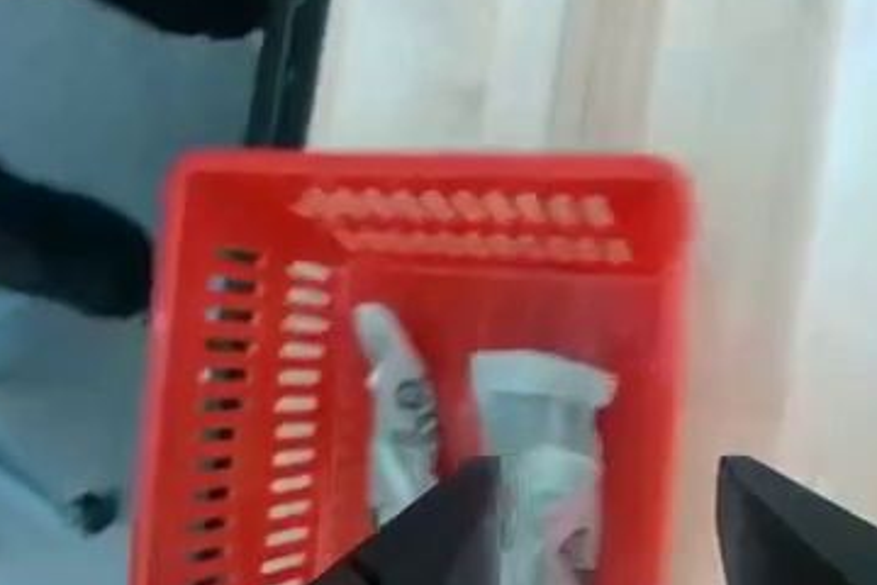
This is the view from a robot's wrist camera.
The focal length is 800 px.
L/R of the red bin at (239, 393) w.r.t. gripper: Left.
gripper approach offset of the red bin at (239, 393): 8 cm.
